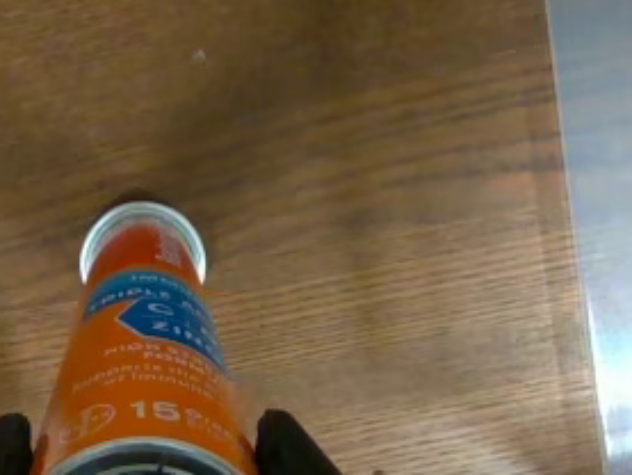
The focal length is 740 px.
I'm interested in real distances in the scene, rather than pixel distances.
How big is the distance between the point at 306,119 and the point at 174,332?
11.7cm

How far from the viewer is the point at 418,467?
0.239m

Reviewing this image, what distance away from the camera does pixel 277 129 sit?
0.211m

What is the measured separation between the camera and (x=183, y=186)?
20.6cm

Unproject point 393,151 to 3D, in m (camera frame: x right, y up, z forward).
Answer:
(0.021, 0.025, 0.221)

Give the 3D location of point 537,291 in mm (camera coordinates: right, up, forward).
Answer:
(63, -15, 240)

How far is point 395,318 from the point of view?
0.229 meters

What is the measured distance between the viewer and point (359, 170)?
219 mm

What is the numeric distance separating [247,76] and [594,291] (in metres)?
0.123

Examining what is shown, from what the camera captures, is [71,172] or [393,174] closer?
[71,172]

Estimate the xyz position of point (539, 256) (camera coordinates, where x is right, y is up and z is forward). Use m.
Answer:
(0.064, -0.005, 0.238)

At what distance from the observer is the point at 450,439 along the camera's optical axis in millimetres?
240

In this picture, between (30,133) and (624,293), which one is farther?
(624,293)

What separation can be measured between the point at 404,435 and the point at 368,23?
121 mm

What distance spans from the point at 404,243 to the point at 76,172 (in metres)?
0.097

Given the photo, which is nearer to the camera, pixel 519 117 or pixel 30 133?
pixel 30 133

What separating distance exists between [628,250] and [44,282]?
17.3 centimetres

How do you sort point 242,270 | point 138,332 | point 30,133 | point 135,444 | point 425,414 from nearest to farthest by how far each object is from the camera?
point 135,444 → point 138,332 → point 30,133 → point 242,270 → point 425,414

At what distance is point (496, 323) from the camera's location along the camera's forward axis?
9.37 inches

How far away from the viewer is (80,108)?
0.638ft

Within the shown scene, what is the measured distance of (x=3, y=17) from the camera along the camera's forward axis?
185 millimetres

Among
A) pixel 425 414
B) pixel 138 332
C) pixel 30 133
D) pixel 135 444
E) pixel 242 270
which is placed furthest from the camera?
pixel 425 414

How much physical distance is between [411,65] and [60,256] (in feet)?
0.372
